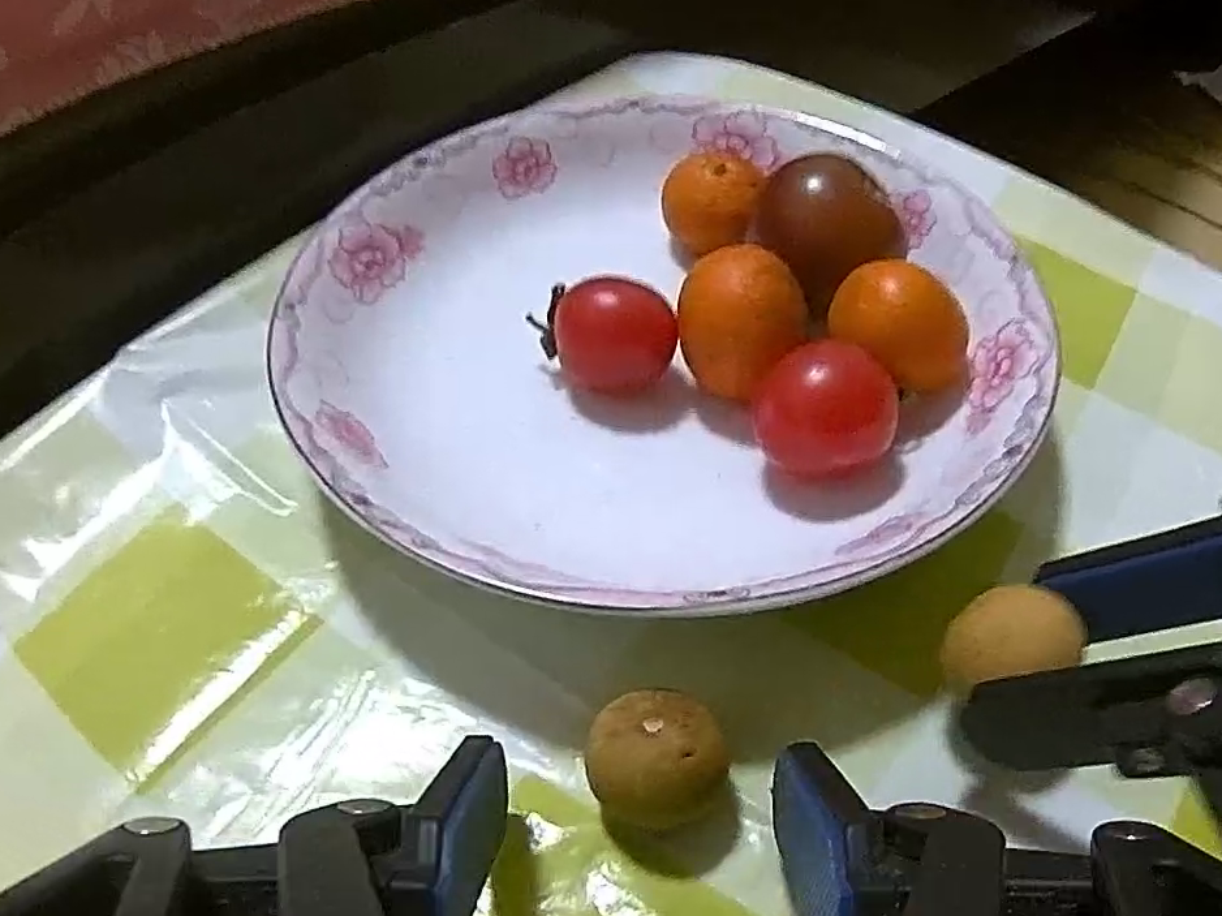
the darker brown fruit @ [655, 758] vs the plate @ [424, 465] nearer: darker brown fruit
